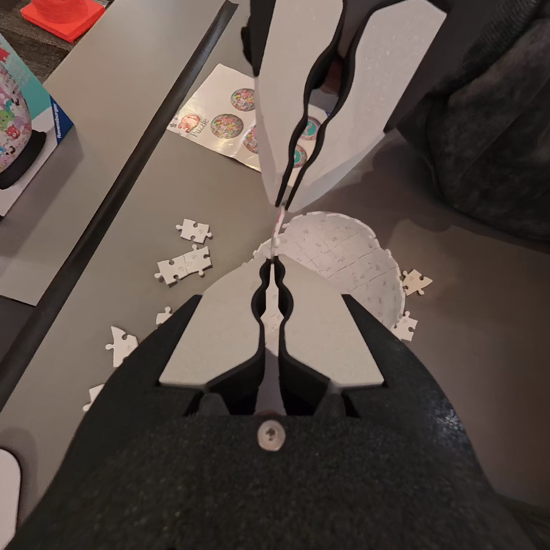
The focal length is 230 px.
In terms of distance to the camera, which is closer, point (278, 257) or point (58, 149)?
point (278, 257)

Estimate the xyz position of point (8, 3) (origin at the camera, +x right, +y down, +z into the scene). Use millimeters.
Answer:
(-1417, -1443, 1226)

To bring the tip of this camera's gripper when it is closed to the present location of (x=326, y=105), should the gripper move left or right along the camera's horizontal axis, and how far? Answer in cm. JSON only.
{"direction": "right", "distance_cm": 8.0}

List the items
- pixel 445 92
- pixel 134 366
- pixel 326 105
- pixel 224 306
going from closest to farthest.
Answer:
pixel 134 366 → pixel 224 306 → pixel 445 92 → pixel 326 105

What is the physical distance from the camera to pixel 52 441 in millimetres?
209

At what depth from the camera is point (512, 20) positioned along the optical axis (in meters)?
0.156

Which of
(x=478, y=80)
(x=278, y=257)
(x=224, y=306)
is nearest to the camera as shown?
(x=224, y=306)

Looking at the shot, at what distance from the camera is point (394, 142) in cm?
34.2

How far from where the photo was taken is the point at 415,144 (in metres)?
0.259

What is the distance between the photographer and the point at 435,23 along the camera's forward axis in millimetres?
87

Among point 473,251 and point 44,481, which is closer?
point 44,481

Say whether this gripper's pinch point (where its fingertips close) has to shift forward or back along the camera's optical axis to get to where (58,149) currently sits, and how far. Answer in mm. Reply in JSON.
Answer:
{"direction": "forward", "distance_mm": 148}

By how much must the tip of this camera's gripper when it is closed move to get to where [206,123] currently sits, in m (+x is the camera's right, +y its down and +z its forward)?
(-0.095, -0.203, 0.181)

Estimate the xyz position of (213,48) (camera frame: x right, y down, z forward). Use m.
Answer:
(-0.097, -0.357, 0.364)

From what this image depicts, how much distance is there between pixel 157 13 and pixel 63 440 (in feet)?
1.958

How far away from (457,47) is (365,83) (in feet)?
0.111

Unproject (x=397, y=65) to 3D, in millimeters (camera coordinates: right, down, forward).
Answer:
(49, -84, 92)

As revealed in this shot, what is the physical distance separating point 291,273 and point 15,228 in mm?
338

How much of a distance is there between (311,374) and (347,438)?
19 millimetres

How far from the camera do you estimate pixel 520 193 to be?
0.259 meters

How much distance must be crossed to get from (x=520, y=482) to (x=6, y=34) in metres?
2.349

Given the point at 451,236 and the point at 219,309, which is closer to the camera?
the point at 219,309

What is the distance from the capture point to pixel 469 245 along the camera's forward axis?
308 millimetres

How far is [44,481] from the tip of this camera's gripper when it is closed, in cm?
28.2

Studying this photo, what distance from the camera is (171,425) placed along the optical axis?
1.99 inches

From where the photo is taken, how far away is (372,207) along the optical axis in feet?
1.020

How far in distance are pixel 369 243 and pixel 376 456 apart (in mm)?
173
